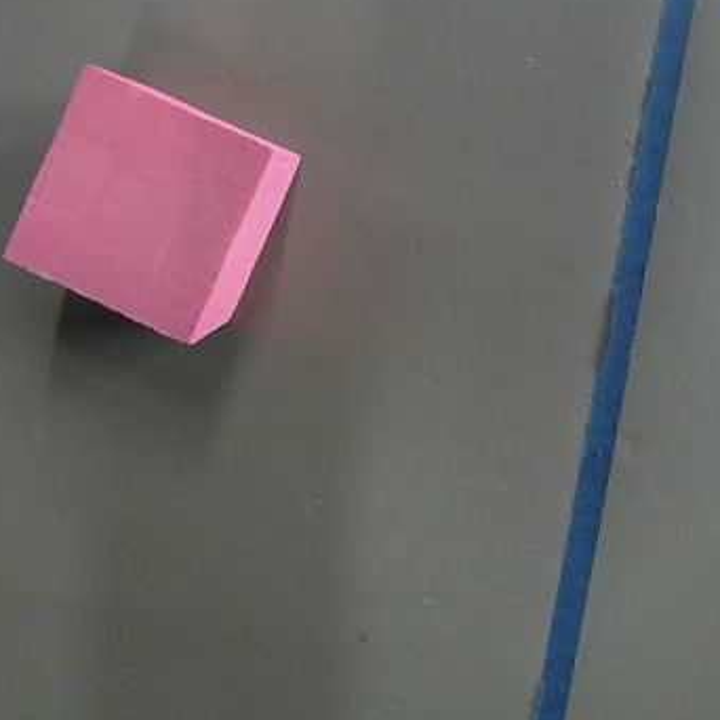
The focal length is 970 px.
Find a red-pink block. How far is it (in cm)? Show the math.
Location: (152, 209)
Opposite edges: (107, 306), (194, 110)
Apparent size = √((194 - 107)² + (306 - 110)²) = 214 px
Real size ≈ 6.1 cm
Depth = focal length × real size / apparent size = 970 × 6.1 / 214 = 27.6 cm
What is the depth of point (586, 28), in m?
0.326
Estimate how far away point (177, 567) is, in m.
0.339
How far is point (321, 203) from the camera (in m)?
0.333
